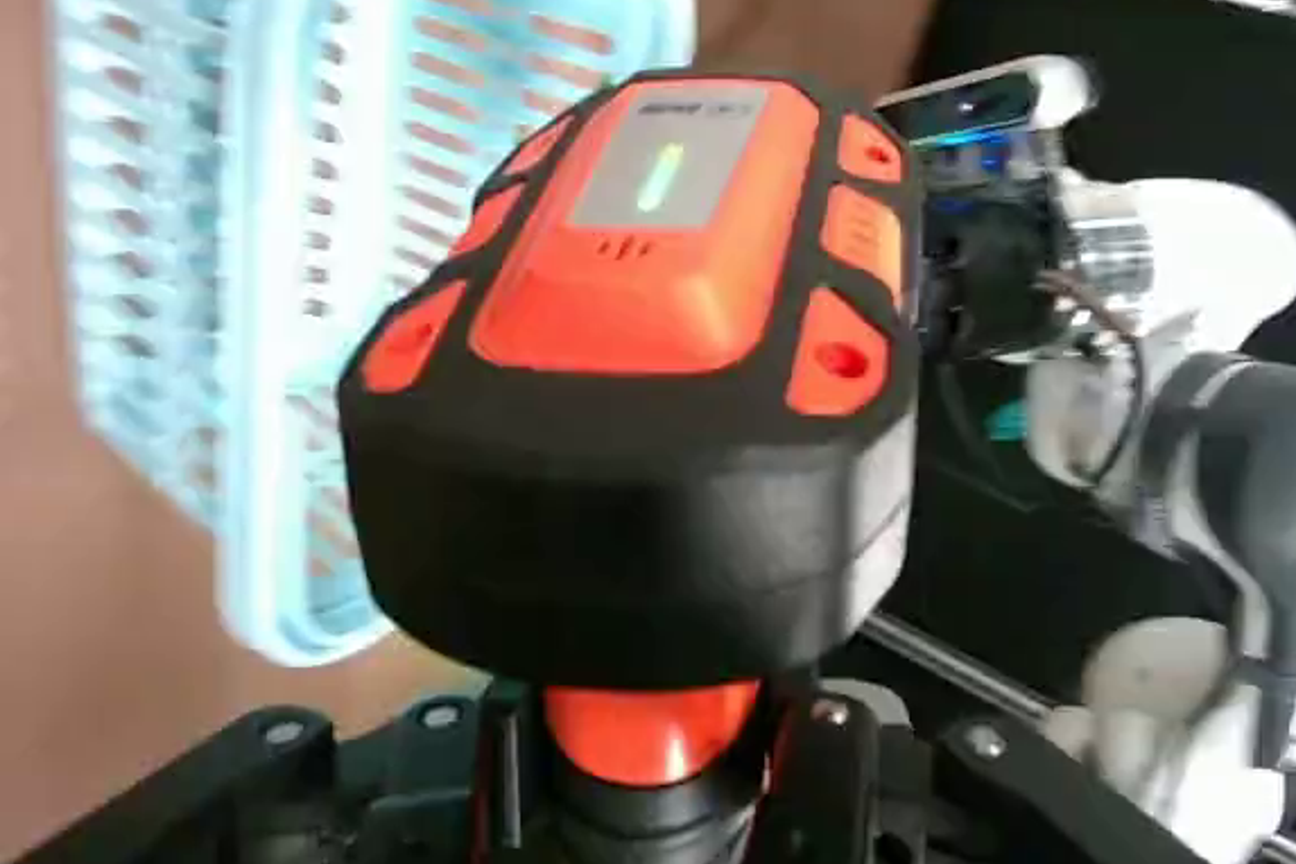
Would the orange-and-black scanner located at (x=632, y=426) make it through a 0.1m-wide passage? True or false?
true

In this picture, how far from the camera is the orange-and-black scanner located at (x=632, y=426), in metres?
0.081m

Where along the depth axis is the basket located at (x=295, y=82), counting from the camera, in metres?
0.258m

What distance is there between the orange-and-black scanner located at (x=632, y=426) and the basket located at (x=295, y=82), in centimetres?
23.0cm

